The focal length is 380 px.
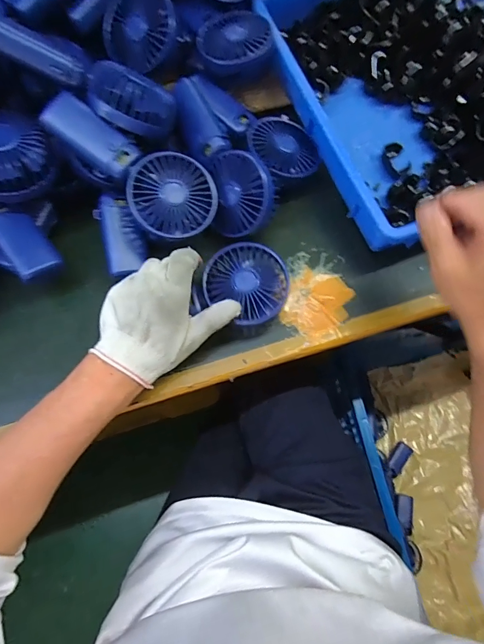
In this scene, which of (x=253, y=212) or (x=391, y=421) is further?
(x=391, y=421)

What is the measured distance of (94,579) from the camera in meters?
1.006

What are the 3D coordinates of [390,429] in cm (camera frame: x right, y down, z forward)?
(41.1, 29.9, 104.3)

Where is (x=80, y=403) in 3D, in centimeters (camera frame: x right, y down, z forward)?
(-13.7, 7.0, 32.1)

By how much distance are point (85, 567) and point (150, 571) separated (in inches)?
31.46

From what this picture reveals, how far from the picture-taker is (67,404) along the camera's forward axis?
31.9 cm

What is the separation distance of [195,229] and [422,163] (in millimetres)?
303

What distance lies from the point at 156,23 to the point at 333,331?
1.264 ft

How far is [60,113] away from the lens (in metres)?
0.364

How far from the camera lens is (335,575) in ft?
1.284

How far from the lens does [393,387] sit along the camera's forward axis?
1.060m

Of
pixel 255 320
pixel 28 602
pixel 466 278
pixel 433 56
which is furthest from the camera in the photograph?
pixel 28 602

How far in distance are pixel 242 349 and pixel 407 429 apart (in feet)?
2.701

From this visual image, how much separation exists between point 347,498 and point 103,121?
502 millimetres

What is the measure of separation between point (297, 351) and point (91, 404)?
0.208 m

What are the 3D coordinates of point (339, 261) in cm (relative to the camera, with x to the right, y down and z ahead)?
(11.5, -7.1, 44.5)

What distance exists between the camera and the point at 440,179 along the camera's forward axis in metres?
0.446

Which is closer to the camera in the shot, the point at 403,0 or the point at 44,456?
the point at 44,456

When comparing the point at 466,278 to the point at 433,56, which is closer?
the point at 466,278

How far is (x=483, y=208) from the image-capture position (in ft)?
0.966

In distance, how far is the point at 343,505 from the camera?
0.449m

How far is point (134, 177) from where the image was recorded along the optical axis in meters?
0.374

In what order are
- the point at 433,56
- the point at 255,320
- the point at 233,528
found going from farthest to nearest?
the point at 433,56
the point at 233,528
the point at 255,320
